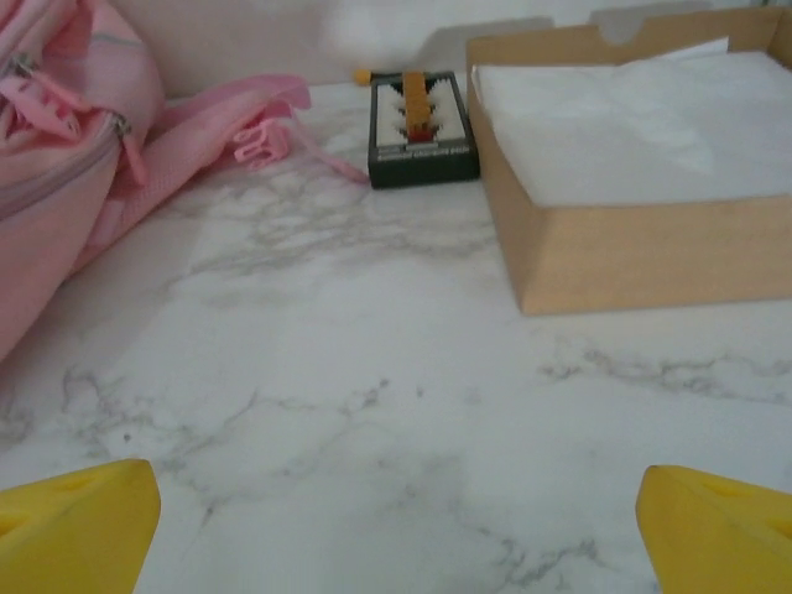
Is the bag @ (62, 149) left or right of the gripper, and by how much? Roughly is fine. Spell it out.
seventeen centimetres to the left
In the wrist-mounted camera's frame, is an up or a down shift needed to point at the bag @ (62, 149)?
up
